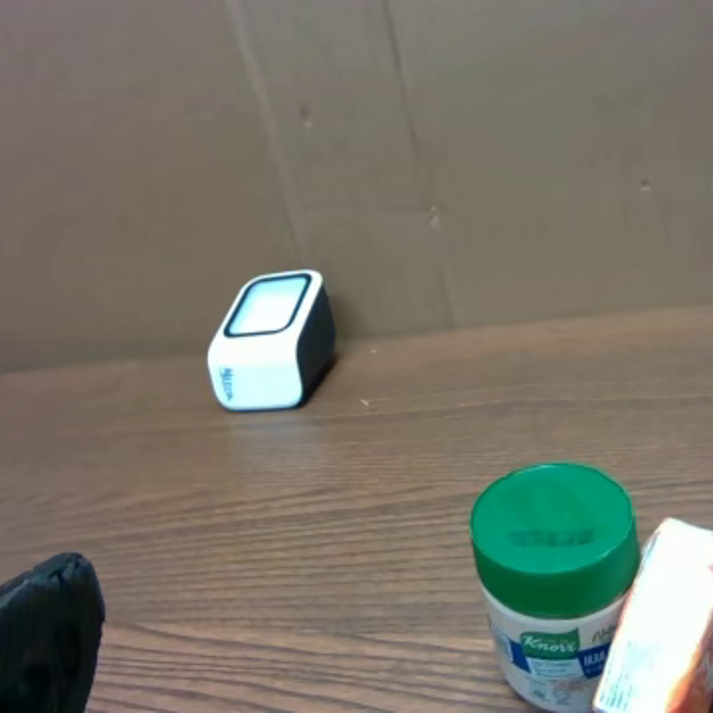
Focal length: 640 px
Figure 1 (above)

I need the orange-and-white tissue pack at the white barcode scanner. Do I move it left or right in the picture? left
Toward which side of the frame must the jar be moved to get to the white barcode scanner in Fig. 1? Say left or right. left
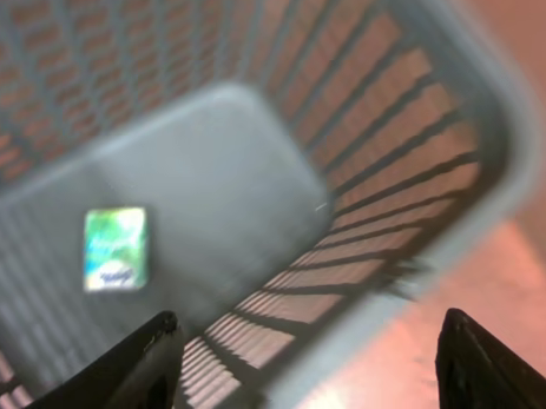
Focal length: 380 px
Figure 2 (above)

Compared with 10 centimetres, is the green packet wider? no
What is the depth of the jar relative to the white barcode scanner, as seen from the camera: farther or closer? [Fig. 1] closer
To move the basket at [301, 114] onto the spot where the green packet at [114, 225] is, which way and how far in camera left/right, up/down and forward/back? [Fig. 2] 19 centimetres left / 12 centimetres down / 5 centimetres back
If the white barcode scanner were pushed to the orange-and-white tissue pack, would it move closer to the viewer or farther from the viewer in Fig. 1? closer
